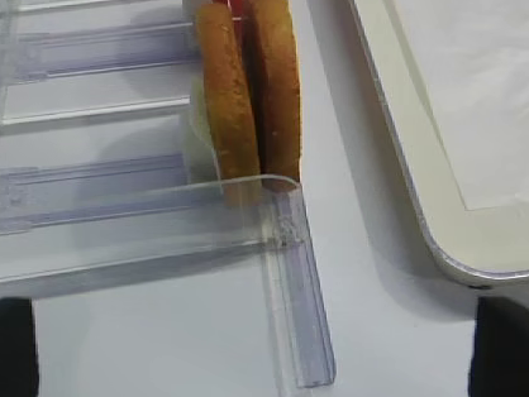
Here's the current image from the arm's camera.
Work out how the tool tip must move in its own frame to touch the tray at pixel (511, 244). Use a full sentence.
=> The gripper should go 0.130 metres to the right, 0.066 metres down and 0.178 metres forward.
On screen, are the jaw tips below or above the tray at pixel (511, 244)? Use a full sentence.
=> In the picture, the jaw tips are below the tray at pixel (511, 244).
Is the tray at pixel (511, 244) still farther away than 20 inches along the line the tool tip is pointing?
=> nope
